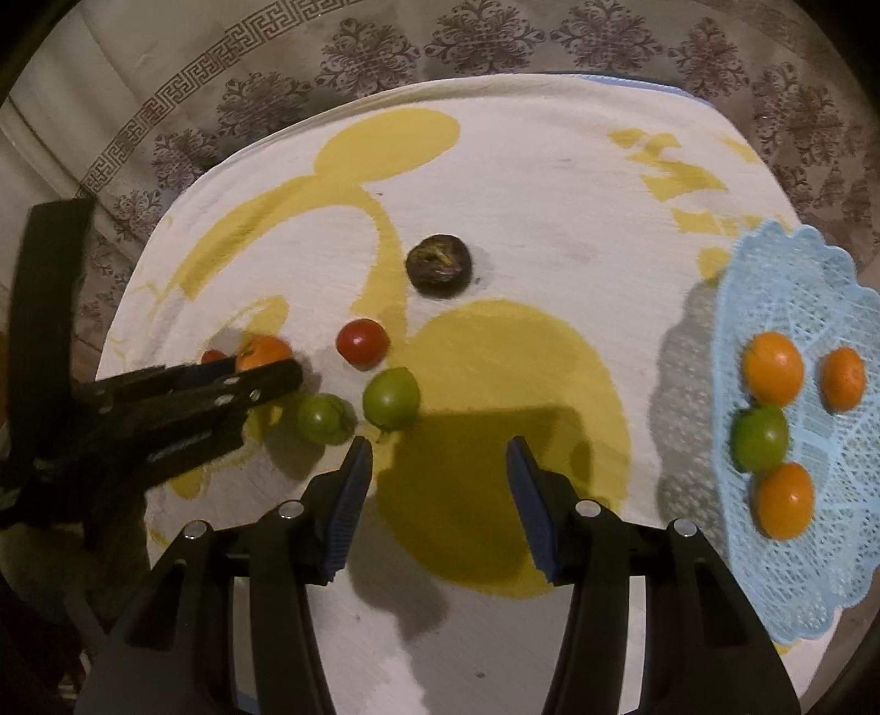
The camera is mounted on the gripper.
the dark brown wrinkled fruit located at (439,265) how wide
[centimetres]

It measures about 3.9cm.

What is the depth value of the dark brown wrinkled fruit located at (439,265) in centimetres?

Around 18.0cm.

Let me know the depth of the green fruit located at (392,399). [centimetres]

It's roughly 16.1cm from the lens.

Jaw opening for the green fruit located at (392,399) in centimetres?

Maybe 3.0cm.

